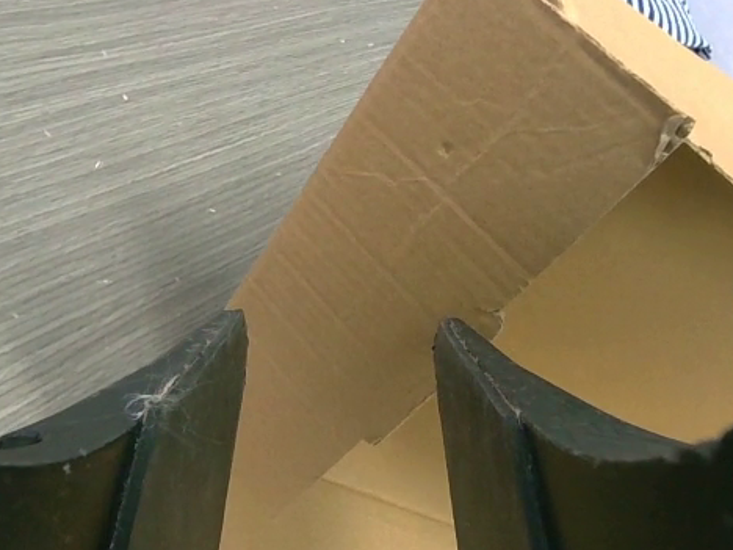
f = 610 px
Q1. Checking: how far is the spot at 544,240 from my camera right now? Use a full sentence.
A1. The spot at 544,240 is at a depth of 14.1 cm.

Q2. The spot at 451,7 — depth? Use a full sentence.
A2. The distance between the camera and the spot at 451,7 comes out to 13.6 cm.

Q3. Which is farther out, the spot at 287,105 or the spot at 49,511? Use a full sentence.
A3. Of the spot at 287,105 and the spot at 49,511, the one sitting further away is the spot at 287,105.

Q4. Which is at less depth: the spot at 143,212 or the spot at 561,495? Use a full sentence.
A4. Between the spot at 143,212 and the spot at 561,495, the lens is nearest to the spot at 561,495.

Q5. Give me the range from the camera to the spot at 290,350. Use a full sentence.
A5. Relative to the camera, the spot at 290,350 sits at a depth of 18.7 cm.

